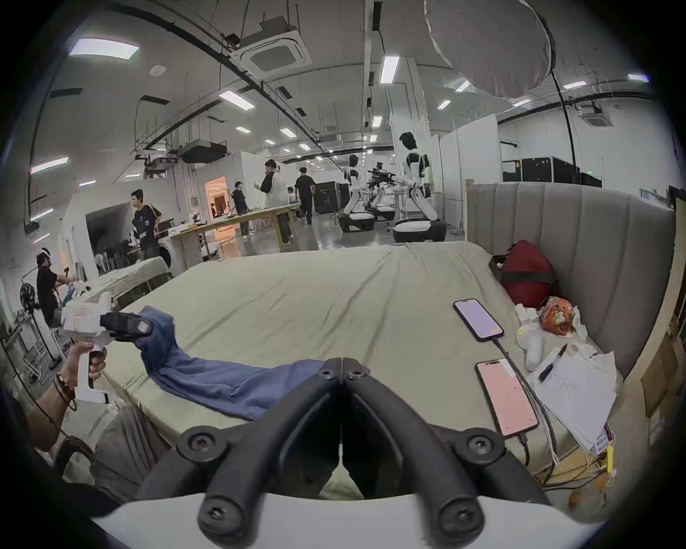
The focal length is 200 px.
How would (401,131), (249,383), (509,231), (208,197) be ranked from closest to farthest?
(249,383)
(509,231)
(401,131)
(208,197)

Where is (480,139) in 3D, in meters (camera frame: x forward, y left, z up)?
(1.894, -1.835, 1.812)

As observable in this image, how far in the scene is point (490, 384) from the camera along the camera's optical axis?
0.844 ft

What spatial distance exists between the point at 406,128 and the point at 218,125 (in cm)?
668.8

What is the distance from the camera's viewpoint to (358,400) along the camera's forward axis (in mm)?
77

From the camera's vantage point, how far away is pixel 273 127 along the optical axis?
602.2 centimetres

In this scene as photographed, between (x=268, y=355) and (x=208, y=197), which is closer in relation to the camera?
(x=268, y=355)

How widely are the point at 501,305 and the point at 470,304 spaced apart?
103 millimetres

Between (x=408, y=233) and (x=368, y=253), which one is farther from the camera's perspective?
(x=408, y=233)

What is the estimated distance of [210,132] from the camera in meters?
5.141

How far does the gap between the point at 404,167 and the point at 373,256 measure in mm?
1936

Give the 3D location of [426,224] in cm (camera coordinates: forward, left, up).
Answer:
(236.3, -104.3, 63.2)

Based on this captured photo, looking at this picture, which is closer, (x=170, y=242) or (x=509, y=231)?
(x=509, y=231)

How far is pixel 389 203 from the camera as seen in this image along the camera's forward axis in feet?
16.264

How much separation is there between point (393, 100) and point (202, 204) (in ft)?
25.099

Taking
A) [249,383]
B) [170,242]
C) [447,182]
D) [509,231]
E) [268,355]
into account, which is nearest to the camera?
[249,383]

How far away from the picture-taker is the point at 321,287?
0.727 metres

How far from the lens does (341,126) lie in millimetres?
6798

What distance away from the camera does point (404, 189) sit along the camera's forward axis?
2.456m

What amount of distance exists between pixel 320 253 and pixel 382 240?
216.0cm

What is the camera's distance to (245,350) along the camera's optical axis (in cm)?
43.3

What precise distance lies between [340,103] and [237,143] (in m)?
4.230

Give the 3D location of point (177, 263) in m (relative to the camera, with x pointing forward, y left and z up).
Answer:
(2.268, 2.375, 0.162)
